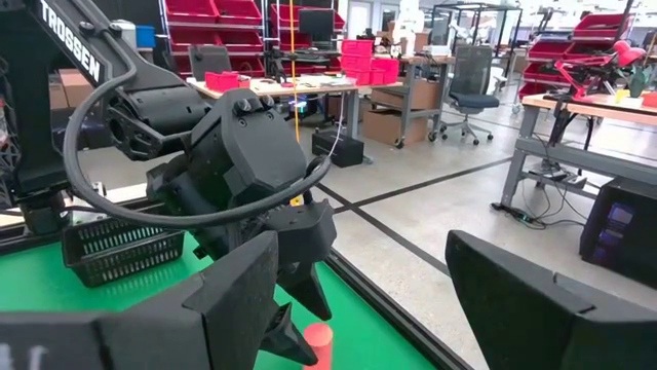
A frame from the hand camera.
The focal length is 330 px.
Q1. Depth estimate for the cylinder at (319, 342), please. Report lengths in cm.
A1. 32.1cm

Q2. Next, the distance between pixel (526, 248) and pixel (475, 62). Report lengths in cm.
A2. 258.3cm

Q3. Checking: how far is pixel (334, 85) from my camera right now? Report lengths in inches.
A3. 110.5in

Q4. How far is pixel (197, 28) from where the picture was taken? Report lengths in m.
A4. 4.498m

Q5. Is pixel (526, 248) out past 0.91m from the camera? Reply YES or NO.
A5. YES

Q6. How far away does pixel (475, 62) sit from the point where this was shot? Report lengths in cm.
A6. 385.8cm

